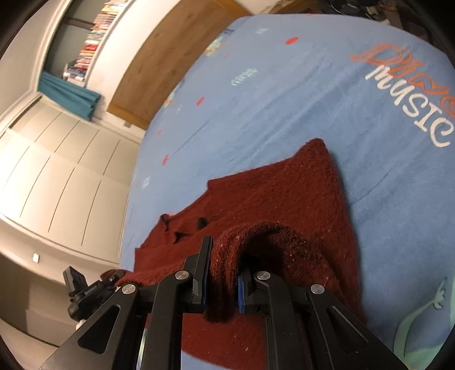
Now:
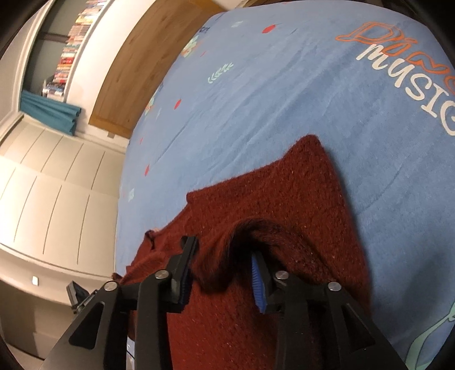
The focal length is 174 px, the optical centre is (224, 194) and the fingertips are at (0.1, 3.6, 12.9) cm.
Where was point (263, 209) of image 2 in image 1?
[276, 195]
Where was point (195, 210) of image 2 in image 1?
[215, 196]
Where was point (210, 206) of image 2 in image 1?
[229, 192]
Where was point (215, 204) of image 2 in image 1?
[233, 191]
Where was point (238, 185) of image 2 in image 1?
[256, 175]
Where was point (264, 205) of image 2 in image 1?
[277, 192]
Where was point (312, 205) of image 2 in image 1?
[314, 191]
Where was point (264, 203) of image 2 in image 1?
[277, 190]
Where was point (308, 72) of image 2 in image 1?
[322, 87]
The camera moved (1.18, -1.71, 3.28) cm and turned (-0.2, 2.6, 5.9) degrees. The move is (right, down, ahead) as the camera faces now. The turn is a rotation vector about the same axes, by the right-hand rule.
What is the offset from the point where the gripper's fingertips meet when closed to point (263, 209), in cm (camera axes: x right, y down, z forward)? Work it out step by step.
Match in image 1: (276, 195)
Lens distortion: too large to triangulate
Estimated depth ≈ 13.8 cm
Right of the camera = (x - centre x) × depth / focal length = (263 - 224) × 13.8 / 174 = 3.1 cm
Down from the camera = (y - centre y) × depth / focal length = (209 - 194) × 13.8 / 174 = 1.2 cm
From the fingertips = (right, down, depth) - fingertips = (3.1, 1.2, 13.8) - (0.1, 3.6, 12.9) = (3.0, -2.4, 0.9) cm
Between the fingers? no
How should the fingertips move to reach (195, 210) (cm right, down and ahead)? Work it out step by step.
Match in image 1: (215, 196)
Lens distortion: too large to triangulate
Estimated depth ≈ 21.9 cm
Right of the camera = (x - centre x) × depth / focal length = (195 - 224) × 21.9 / 174 = -3.6 cm
Down from the camera = (y - centre y) × depth / focal length = (210 - 194) × 21.9 / 174 = 2.0 cm
From the fingertips = (right, down, depth) - fingertips = (-3.6, 2.0, 21.9) - (0.1, 3.6, 12.9) = (-3.7, -1.6, 9.0) cm
Between the fingers? no
